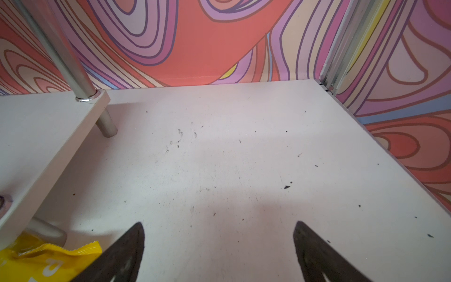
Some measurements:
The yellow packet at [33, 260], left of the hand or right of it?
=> left
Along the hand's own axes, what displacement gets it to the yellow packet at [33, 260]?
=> 154 mm to the left, 58 mm down, 16 mm forward.
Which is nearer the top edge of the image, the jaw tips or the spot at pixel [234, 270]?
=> The jaw tips.
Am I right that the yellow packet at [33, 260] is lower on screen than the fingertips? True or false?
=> True.
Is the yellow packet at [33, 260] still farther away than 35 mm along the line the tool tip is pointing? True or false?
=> False.
